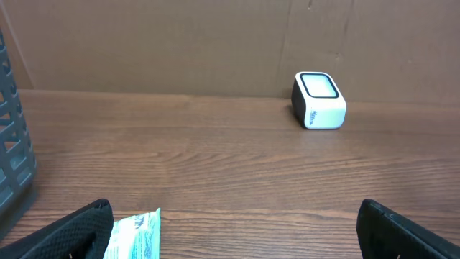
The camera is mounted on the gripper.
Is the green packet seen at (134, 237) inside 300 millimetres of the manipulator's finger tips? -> Yep
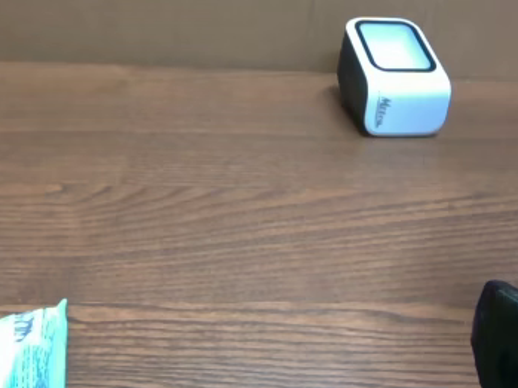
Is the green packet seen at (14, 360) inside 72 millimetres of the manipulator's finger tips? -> Nope
